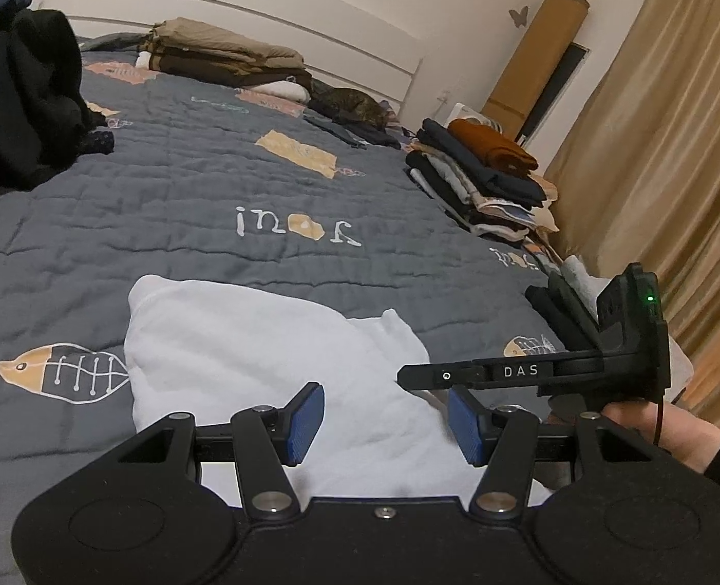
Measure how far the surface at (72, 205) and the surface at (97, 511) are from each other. Approximately 17.4 inches
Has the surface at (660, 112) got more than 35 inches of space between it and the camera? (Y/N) Y
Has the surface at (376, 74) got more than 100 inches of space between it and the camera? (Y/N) N
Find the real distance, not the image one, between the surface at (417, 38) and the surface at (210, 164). Approximately 64.1 inches
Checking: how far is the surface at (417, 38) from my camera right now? Approximately 65.6 inches
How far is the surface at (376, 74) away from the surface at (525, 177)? Approximately 44.3 inches
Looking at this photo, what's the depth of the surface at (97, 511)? Approximately 1.9 inches
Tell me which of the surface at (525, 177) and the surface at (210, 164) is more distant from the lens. The surface at (525, 177)
